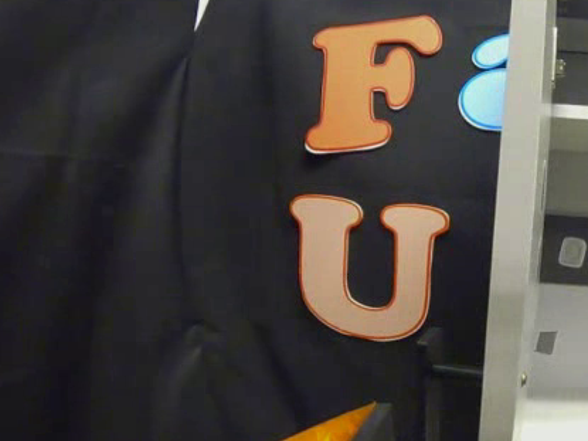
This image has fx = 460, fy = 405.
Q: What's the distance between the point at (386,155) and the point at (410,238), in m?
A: I'd say 0.180 m.
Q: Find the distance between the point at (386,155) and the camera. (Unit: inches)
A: Close to 32.1 in.
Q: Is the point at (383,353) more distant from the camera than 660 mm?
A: Yes.
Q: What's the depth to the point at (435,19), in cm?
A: That's 78.0 cm.
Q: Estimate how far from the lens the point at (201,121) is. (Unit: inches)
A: It's 36.0 in away.
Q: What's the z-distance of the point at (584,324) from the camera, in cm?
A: I'd say 58.8 cm.
